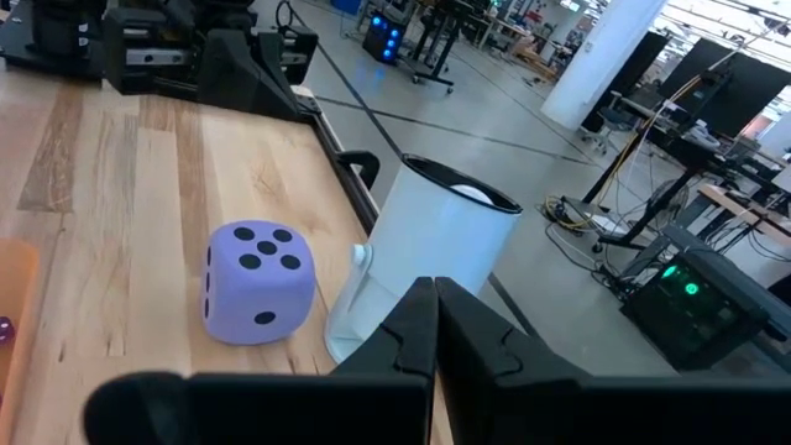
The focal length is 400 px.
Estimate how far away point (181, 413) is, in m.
0.04
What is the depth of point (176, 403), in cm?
3.5
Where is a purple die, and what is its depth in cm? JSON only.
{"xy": [260, 277], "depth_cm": 30.9}
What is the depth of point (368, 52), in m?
4.76
